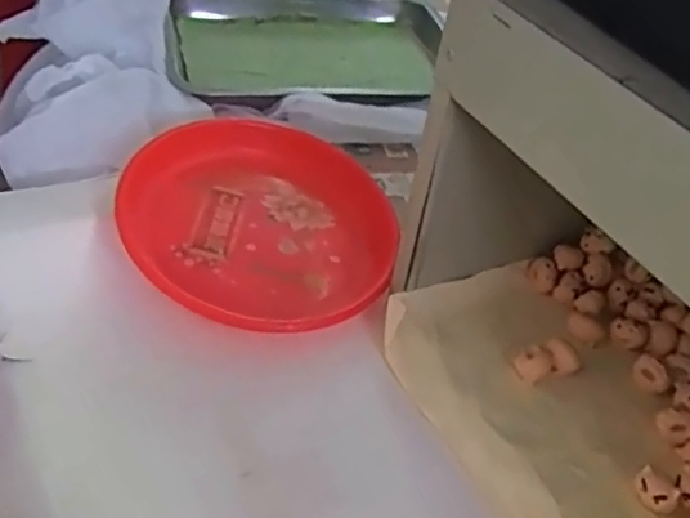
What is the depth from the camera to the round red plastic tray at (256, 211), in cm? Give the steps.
Edge pixels: (115, 220), (398, 220)
True size across the line of sight ≈ 25.1 cm
Size in pixels = 398 − 115 = 283 px
Focal length ≈ 730 px
Depth = focal length × true size ÷ size in pixels = 730 × 25.1 ÷ 283 = 64.7 cm
